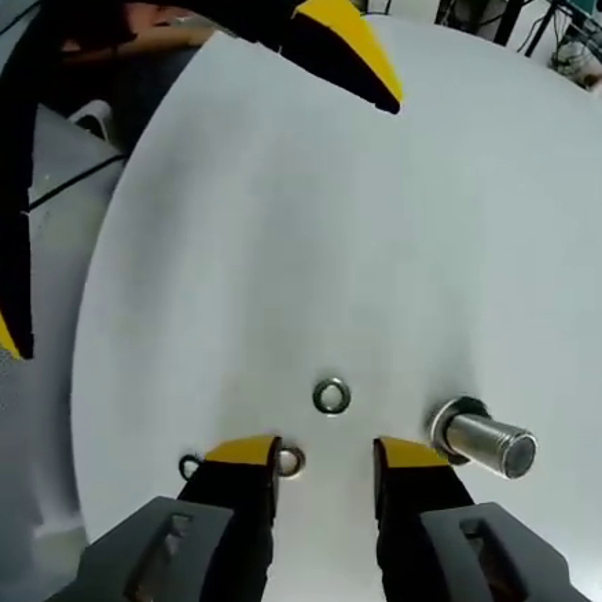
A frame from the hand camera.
Confirm or deny: the small washer @ 330,384 is wider than 1.3 in. Return JSON. -> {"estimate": false}
